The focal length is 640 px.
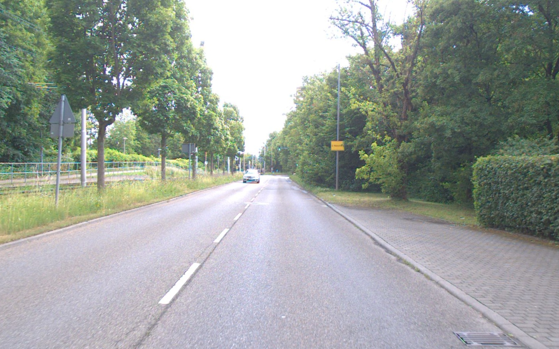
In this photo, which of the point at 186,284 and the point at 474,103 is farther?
the point at 474,103

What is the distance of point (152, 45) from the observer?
838 inches

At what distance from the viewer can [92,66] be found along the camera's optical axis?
23.2 metres

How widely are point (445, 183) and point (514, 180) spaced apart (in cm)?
1452

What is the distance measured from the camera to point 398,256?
11.9m

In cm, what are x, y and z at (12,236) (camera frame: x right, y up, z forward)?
(-520, -116, 1258)

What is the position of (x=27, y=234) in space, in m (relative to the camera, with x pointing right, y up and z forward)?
(-5.13, -1.16, 13.19)

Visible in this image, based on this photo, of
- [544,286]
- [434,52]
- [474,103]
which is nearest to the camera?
[544,286]

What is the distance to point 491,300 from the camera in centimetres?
754

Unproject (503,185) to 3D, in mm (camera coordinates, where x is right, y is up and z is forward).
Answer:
(5685, -253, 16010)

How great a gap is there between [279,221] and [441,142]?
331 inches

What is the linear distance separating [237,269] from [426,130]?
1445cm

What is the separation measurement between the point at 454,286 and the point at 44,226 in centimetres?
997

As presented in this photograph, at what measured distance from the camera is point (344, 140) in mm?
41285

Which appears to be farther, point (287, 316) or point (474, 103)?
point (474, 103)

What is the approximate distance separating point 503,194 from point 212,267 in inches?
356

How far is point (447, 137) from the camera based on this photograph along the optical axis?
2365cm

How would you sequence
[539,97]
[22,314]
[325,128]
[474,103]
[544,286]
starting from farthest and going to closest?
[325,128] → [474,103] → [539,97] → [544,286] → [22,314]

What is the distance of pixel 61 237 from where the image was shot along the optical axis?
13765 mm

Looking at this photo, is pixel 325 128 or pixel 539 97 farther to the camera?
pixel 325 128

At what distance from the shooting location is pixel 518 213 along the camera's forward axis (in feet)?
50.5

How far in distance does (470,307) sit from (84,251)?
7.06 metres

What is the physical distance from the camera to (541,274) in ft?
31.4
